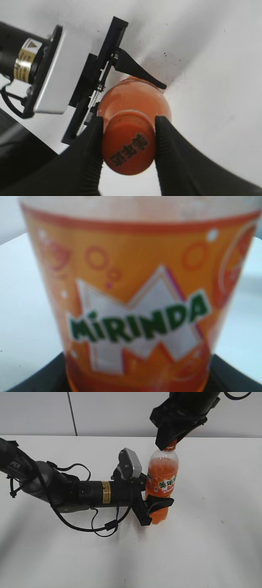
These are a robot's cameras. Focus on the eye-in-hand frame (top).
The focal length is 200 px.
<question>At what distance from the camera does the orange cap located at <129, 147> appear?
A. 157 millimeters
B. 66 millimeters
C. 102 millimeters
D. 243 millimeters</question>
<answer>C</answer>
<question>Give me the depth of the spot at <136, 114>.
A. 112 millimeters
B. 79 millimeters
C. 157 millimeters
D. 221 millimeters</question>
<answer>A</answer>
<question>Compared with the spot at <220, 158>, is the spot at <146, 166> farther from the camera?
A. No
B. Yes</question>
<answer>A</answer>
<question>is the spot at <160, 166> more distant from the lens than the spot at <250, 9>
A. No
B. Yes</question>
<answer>A</answer>
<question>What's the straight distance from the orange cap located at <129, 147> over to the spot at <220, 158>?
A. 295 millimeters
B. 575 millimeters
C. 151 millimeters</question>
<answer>A</answer>
